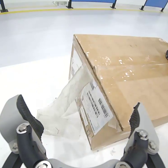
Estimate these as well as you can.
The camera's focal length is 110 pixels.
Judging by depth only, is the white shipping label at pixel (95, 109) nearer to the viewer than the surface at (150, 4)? Yep
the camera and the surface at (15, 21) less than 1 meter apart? Nope
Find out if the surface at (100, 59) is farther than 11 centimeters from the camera Yep
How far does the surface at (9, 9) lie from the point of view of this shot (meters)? 2.221 meters, roughly.
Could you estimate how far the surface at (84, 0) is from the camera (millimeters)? Close to 2832 millimeters.
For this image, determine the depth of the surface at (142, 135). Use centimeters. Maybe 7.4 centimeters.
